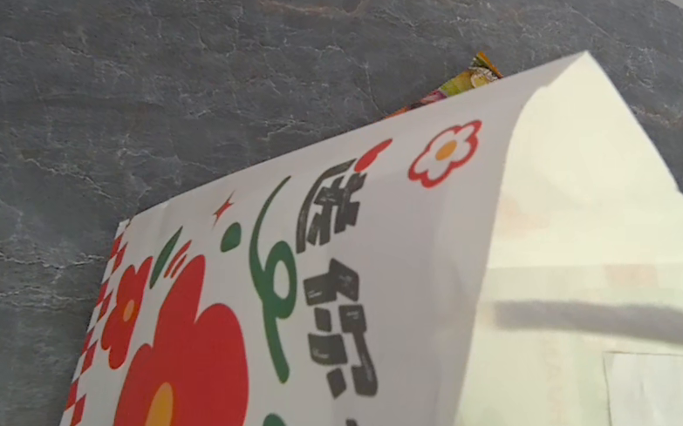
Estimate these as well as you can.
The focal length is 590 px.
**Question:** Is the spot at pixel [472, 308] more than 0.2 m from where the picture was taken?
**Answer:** No

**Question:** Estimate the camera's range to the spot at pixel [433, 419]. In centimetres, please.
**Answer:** About 8.9 cm

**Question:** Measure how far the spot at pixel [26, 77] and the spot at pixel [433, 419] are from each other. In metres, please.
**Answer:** About 0.348 m

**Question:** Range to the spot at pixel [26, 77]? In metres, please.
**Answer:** About 0.361 m

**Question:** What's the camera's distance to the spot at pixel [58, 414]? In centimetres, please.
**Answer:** About 32.6 cm

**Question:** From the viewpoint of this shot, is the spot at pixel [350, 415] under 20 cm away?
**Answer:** Yes

